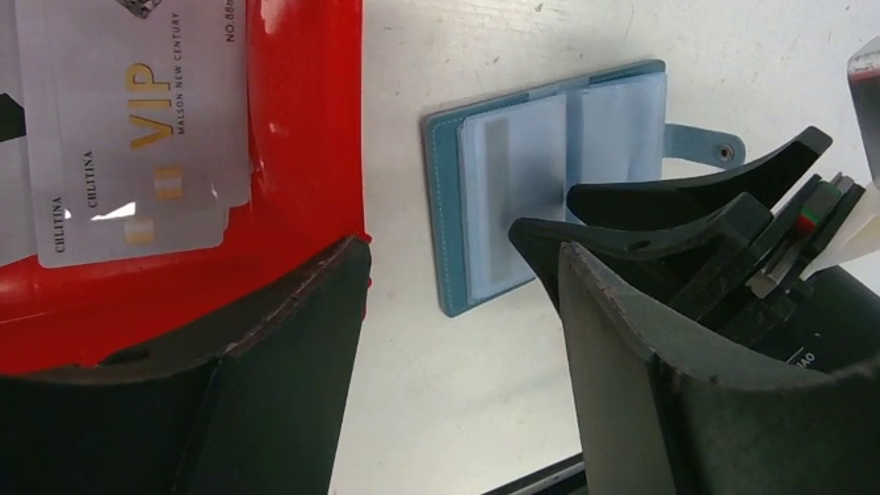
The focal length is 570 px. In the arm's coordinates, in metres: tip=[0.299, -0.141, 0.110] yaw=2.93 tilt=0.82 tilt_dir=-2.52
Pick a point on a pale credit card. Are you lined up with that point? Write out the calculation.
Pale credit card: at (145, 3)
Going straight down, the gripper lands at: (325, 167)
Gap right in the picture ≈ -0.053 m
Gap up in the picture ≈ 0.062 m
Picture right, in the arm's axes = (cos(yaw), sin(yaw)) = (cos(2.93), sin(2.93)) = (-0.978, 0.210)
Picture up, in the arm's axes = (-sin(yaw), cos(yaw)) = (-0.210, -0.978)
Move = gap right · picture right + gap up · picture up = -0.053 · (-0.978, 0.210) + 0.062 · (-0.210, -0.978) = (0.039, -0.072) m
New position = tip + move = (0.299, -0.141) + (0.039, -0.072) = (0.338, -0.213) m
Length of the move = √(0.039² + (-0.072)²) = 0.082 m
Lined up (within 0.02 m)? 0.082 ≥ 0.02, so no
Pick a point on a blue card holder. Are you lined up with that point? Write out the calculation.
Blue card holder: at (570, 133)
Going straight down, the gripper lands at: (325, 167)
Gap right in the picture ≈ 0.132 m
Gap up in the picture ≈ -0.002 m
Picture right, in the arm's axes = (cos(yaw), sin(yaw)) = (cos(2.93), sin(2.93)) = (-0.978, 0.210)
Picture up, in the arm's axes = (-sin(yaw), cos(yaw)) = (-0.210, -0.978)
Move = gap right · picture right + gap up · picture up = 0.132 · (-0.978, 0.210) + (-0.002) · (-0.210, -0.978) = (-0.129, 0.030) m
New position = tip + move = (0.299, -0.141) + (-0.129, 0.030) = (0.170, -0.111) m
Length of the move = √((-0.129)² + 0.030²) = 0.132 m
Lined up (within 0.02 m)? 0.132 ≥ 0.02, so no
